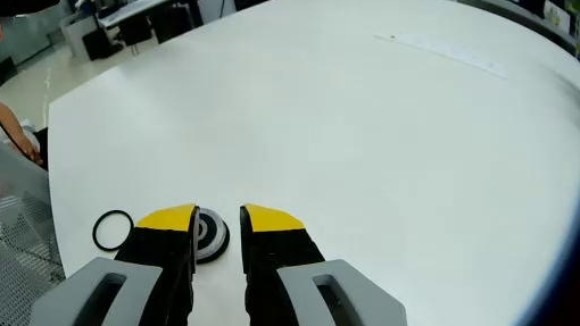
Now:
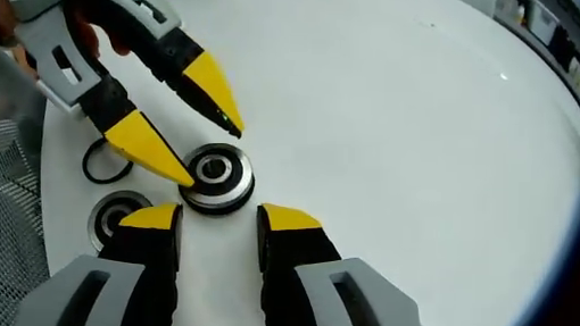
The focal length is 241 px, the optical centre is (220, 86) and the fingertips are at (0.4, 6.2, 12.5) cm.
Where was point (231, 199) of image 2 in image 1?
[210, 250]
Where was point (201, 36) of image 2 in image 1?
[179, 95]
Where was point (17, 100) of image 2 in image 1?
[16, 178]
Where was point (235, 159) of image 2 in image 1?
[211, 221]
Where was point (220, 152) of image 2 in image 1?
[200, 217]
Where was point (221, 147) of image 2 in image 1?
[199, 211]
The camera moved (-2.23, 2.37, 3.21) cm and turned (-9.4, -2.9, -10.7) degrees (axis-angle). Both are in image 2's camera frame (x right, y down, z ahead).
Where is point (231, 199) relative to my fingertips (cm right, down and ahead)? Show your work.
Match in image 1: (210, 250)
Lens distortion: too large to triangulate
Estimated depth ≈ 11.3 cm
Right of the camera ≈ 0.5 cm
Down from the camera ≈ 5.8 cm
From the fingertips = (right, down, depth) − fingertips = (0.5, 5.8, 11.3) − (0.4, 6.2, 12.5) = (0.1, -0.4, -1.2) cm
Is that point where the fingertips would close? yes
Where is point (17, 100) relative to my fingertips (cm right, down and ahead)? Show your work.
Match in image 1: (16, 178)
Lens distortion: too large to triangulate
Estimated depth ≈ 20.8 cm
Right of the camera ≈ -23.7 cm
Down from the camera ≈ 1.7 cm
From the fingertips = (right, down, depth) − fingertips = (-23.7, 1.7, 20.8) − (0.4, 6.2, 12.5) = (-24.1, -4.5, 8.3) cm
Is that point where the fingertips would close? no
